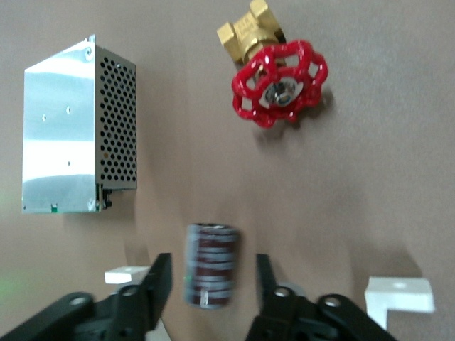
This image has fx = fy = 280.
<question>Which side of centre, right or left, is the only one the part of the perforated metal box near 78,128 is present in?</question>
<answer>Left</answer>
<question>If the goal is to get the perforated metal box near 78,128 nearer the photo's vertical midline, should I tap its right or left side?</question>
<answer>Left</answer>
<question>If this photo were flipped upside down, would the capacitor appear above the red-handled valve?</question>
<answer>Yes</answer>
